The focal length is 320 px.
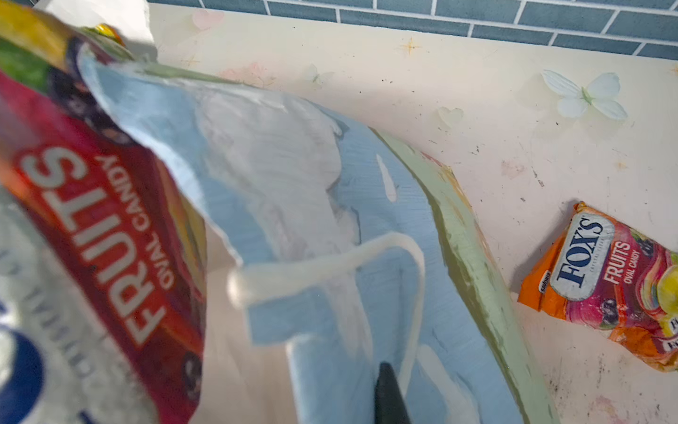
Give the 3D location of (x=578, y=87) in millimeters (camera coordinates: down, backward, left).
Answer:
(-161, -406, -335)

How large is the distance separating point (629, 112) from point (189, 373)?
0.540m

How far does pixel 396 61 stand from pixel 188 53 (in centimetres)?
32.2

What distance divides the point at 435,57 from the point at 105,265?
1.584ft

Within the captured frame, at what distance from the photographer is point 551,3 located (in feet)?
1.343

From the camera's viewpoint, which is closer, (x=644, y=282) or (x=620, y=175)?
(x=644, y=282)

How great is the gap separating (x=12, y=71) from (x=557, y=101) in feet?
1.659

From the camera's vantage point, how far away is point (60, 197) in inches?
2.73

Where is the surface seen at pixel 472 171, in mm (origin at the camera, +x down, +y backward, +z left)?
(-46, -371, -163)

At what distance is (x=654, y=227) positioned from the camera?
0.322 meters

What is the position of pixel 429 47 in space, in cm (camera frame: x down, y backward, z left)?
(-23.4, -46.3, -13.9)

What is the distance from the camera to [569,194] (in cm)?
34.7

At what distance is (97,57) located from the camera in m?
0.077

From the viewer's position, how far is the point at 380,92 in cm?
43.5

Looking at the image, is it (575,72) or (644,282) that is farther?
(575,72)

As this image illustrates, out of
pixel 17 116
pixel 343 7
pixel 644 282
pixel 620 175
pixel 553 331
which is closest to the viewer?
pixel 17 116

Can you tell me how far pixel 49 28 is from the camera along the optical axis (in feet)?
0.244

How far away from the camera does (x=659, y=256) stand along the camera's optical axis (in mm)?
262

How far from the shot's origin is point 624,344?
0.898ft

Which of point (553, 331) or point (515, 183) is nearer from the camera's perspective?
point (553, 331)

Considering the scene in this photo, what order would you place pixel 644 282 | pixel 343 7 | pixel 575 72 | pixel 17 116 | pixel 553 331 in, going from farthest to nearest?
1. pixel 343 7
2. pixel 575 72
3. pixel 553 331
4. pixel 644 282
5. pixel 17 116

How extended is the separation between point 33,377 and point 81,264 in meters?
0.019

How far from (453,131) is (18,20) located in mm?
397
